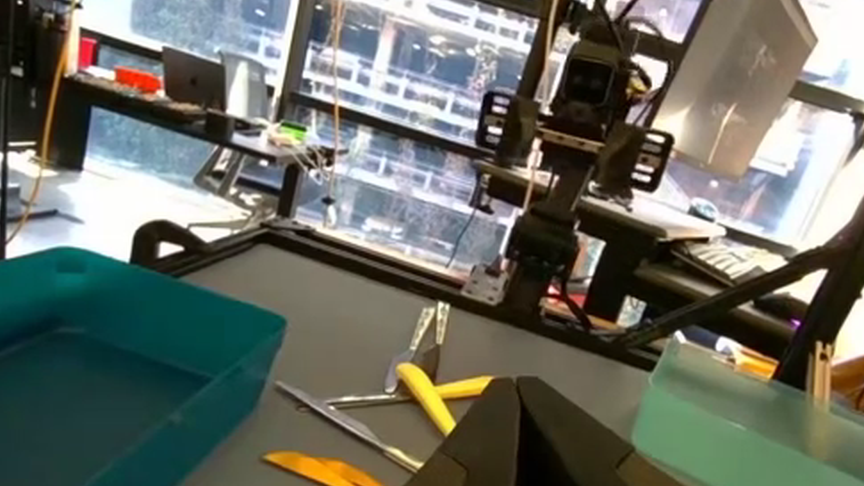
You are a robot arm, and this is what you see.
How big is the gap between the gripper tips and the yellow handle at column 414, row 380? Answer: Around 42.4 cm.
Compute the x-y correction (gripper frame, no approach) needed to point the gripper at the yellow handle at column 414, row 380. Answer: Left 5.1 cm / down 19.4 cm.
